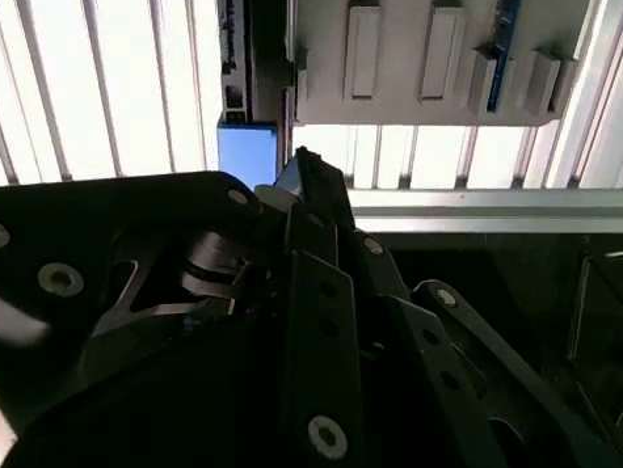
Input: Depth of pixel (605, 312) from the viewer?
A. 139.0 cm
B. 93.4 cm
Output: A. 139.0 cm
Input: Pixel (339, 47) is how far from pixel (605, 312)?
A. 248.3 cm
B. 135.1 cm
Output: B. 135.1 cm
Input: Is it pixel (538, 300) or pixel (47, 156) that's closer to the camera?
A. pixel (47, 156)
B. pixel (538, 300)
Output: A. pixel (47, 156)
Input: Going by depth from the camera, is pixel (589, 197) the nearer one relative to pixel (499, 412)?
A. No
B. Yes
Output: A. No
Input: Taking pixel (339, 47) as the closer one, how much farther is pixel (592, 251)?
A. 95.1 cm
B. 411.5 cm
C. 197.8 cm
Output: A. 95.1 cm
